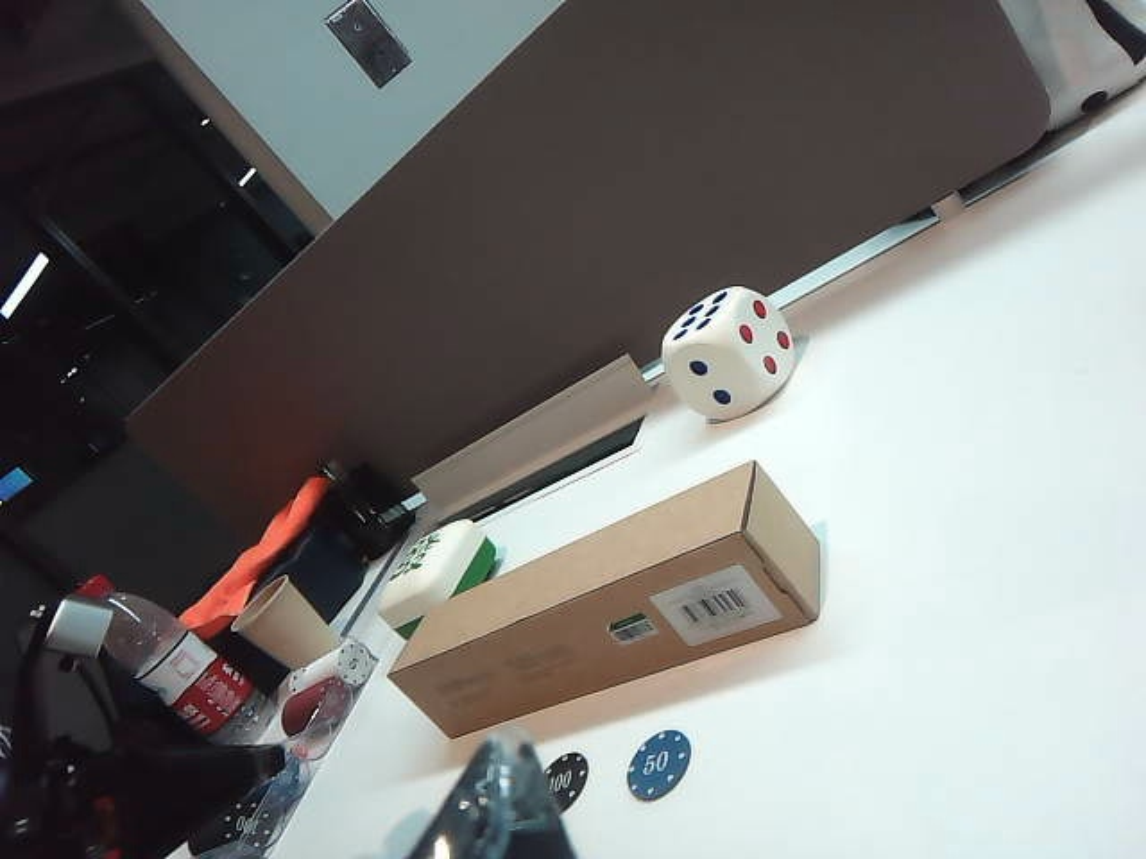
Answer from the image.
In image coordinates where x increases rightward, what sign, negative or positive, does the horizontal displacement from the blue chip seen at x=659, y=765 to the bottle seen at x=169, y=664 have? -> negative
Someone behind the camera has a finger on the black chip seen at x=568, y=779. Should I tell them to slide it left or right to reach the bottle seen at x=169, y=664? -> left
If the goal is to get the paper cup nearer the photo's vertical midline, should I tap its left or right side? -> left
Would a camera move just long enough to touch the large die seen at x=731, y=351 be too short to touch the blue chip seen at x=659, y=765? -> no
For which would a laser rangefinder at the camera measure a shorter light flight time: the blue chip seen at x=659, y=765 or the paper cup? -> the blue chip
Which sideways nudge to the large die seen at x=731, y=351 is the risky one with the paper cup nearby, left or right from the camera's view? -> left
